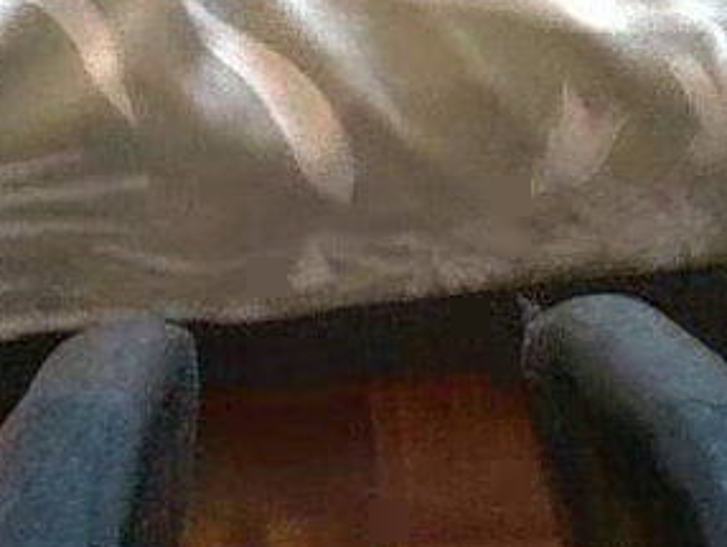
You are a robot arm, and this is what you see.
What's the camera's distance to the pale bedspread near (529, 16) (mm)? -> It's about 336 millimeters away.
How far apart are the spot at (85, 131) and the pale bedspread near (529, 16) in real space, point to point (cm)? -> They're about 15.1 centimeters apart.
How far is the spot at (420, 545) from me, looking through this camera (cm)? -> 74.2 centimeters, roughly.
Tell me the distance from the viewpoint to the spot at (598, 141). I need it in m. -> Somewhere near 0.370 meters.
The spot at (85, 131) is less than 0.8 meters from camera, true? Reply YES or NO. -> YES
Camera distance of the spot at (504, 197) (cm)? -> I'd say 38.9 centimeters.
